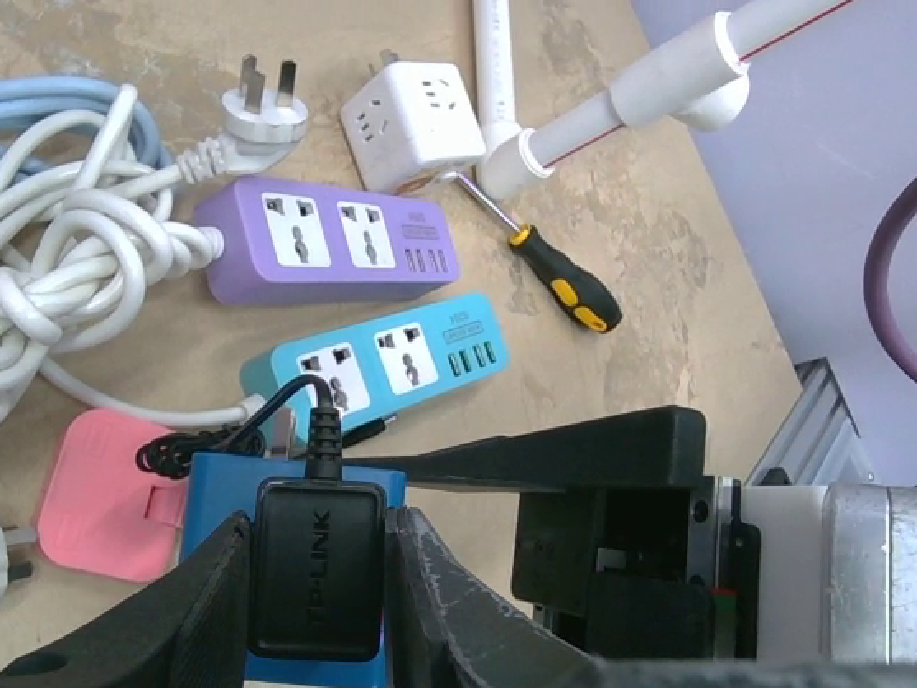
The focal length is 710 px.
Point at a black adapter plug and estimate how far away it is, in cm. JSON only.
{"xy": [320, 517], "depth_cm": 13.5}
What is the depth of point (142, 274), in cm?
23.6
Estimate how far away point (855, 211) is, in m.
0.68
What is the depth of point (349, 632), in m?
0.13
